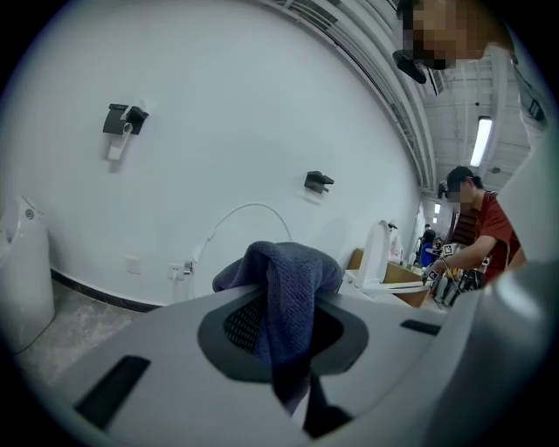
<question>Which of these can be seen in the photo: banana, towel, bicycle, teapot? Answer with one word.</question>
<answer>Towel</answer>
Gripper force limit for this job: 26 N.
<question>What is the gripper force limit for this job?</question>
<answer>The gripper force limit is 26 N.</answer>
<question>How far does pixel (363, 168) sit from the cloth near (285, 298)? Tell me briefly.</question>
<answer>roughly 57.4 inches</answer>
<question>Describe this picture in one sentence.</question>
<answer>A bluish-grey cloth is held in front of the camera in a white-walled room, with people off to the right and dark fixtures mounted on the wall.</answer>
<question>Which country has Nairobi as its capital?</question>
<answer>Kenya</answer>
